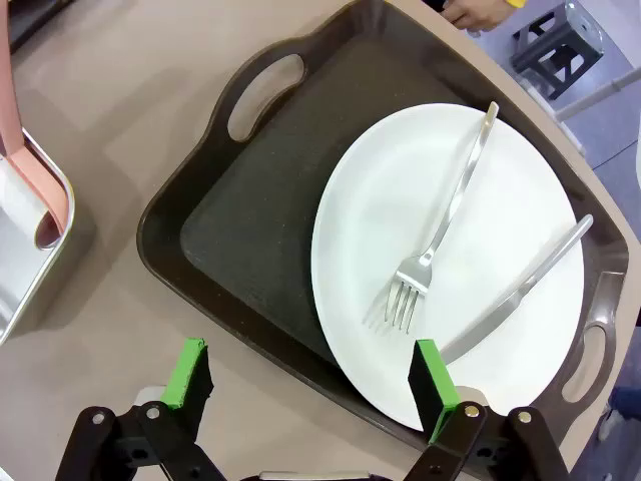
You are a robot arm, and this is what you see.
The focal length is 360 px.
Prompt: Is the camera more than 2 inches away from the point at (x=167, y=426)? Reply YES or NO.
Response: YES.

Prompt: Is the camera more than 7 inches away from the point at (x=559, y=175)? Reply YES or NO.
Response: YES.

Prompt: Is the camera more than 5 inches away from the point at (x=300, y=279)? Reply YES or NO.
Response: YES.

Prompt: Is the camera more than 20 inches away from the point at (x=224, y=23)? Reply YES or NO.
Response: NO.

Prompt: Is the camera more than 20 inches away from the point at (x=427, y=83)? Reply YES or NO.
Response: NO.

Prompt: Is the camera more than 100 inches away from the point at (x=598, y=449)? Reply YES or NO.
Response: NO.

